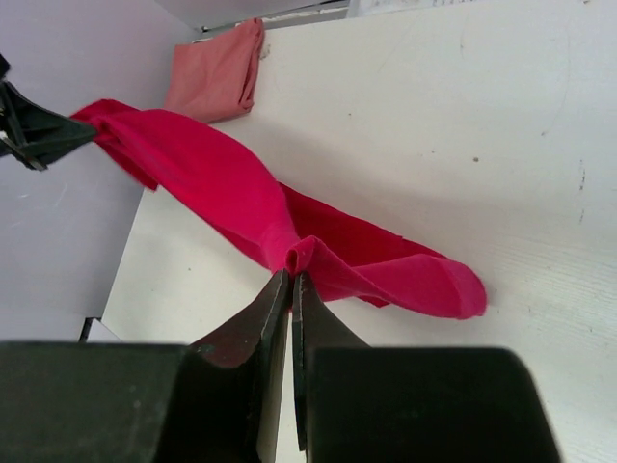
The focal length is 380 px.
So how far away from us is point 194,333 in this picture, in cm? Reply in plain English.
The distance from the camera to point 194,333 is 68.1 centimetres.
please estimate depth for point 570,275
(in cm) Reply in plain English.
In camera coordinates, point 570,275 has a depth of 37.7 centimetres.
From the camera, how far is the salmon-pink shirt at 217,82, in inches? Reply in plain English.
The camera is separated from the salmon-pink shirt at 217,82 by 29.3 inches.
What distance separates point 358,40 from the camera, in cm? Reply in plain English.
Point 358,40 lies at roughly 60.0 centimetres from the camera.
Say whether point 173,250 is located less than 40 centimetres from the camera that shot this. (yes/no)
No
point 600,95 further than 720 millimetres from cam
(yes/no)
No
